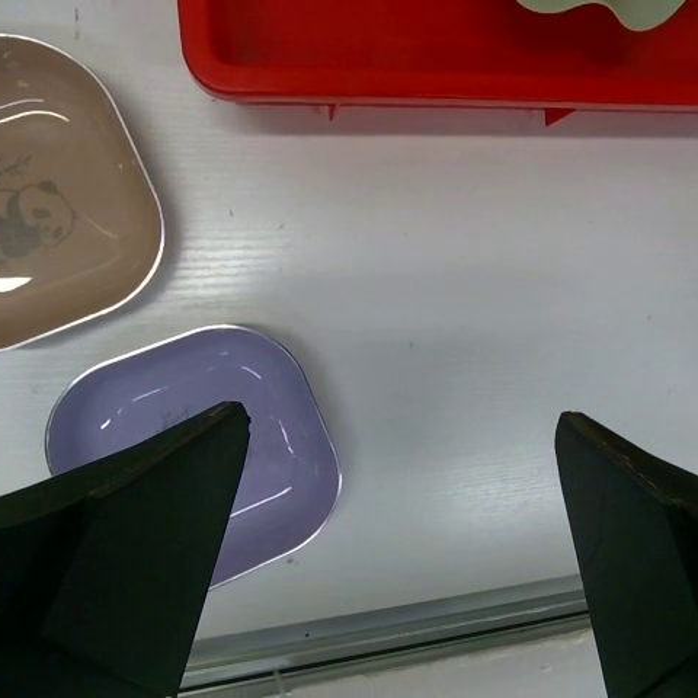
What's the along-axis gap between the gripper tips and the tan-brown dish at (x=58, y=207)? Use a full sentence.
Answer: The remaining forward travel before the fingers are even with the tan-brown dish is 0.180 m.
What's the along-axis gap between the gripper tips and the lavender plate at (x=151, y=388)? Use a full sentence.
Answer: The remaining forward travel before the fingers are even with the lavender plate is 0.116 m.
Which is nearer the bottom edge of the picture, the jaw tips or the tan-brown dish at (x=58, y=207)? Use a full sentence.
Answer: The jaw tips are closer to the bottom edge than the tan-brown dish at (x=58, y=207).
